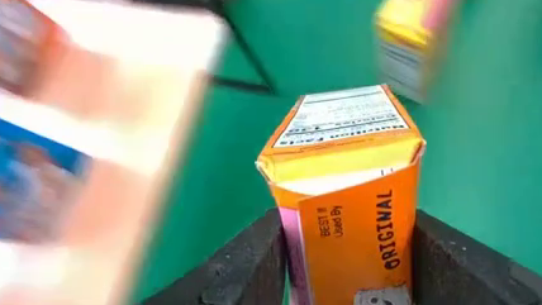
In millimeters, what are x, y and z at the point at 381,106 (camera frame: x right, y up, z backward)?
(30, 12, -110)

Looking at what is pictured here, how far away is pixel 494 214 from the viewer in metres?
0.37

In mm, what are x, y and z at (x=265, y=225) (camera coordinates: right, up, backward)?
(-1, -17, -93)

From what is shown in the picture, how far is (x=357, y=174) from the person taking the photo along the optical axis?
0.09m

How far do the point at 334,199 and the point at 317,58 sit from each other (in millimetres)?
405

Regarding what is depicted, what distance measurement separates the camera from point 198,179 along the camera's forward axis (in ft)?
1.54

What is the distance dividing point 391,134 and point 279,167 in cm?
2.6

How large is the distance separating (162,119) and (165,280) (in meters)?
0.20

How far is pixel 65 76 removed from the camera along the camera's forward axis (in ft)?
1.18

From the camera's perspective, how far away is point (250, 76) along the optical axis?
486mm

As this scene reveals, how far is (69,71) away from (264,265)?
343 mm

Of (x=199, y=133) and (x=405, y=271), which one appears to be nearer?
(x=405, y=271)

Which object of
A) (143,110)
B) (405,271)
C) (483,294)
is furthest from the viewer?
(143,110)

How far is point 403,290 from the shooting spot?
0.304ft

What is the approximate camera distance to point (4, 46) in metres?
0.34

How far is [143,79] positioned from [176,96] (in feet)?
0.12

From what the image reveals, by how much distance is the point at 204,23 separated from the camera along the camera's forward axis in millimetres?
340

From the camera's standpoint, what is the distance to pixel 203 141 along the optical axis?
48.0 cm

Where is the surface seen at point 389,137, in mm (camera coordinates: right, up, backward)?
(26, 3, -89)

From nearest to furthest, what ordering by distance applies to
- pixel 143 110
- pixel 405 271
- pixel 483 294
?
pixel 483 294 → pixel 405 271 → pixel 143 110

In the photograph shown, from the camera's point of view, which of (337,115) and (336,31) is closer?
(337,115)

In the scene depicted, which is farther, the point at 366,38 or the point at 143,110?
the point at 366,38

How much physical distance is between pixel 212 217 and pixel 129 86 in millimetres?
172
